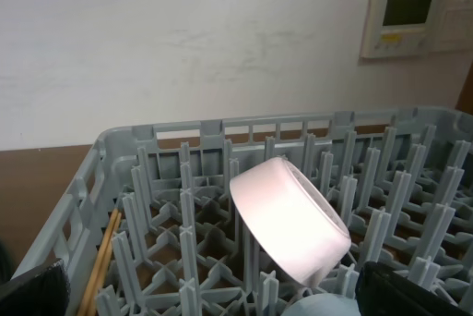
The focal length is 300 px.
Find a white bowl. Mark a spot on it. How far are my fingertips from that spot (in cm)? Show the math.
Where the fingertips would meet: pixel (207, 275), depth: about 9.5 cm
White bowl: pixel (296, 225), depth: about 22.0 cm
Ahead = object depth - fingertip depth = 22.0 - 9.5 = 12.5 cm
Right of the fingertips: about 6.5 cm
Down from the fingertips: about 0.9 cm
Total distance = sqrt(ahead^2 + right^2 + down^2) = sqrt(12.5^2 + 6.5^2 + 0.9^2) = 14.1 cm
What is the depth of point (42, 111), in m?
0.590
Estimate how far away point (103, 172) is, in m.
0.370
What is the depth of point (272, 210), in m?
0.226
